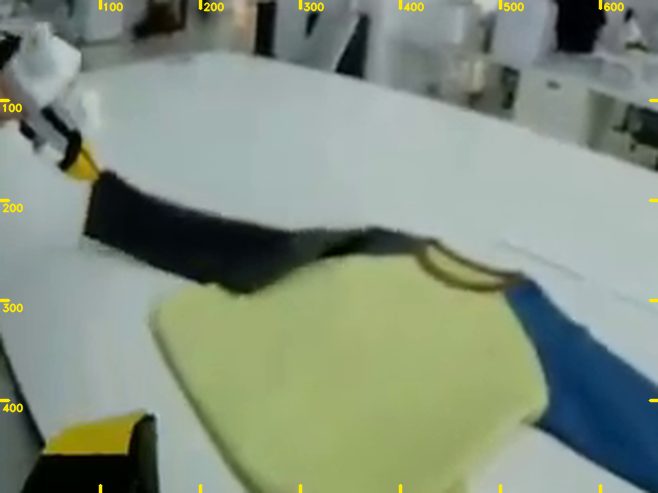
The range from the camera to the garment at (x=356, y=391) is three hundred eighty-one millimetres.
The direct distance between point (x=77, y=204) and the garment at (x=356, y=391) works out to five hundred fifteen millimetres.
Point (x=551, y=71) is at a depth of two thousand one hundred sixty-five millimetres.
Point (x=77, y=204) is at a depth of six hundred forty millimetres.
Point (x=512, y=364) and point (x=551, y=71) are two thousand two hundred eighty-six millimetres apart.
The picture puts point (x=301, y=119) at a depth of one thousand twenty-nine millimetres.
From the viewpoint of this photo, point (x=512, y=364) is four hundred five millimetres away.
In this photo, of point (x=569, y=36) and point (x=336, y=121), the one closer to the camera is point (x=336, y=121).
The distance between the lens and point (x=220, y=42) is five thousand nine hundred eighty millimetres.
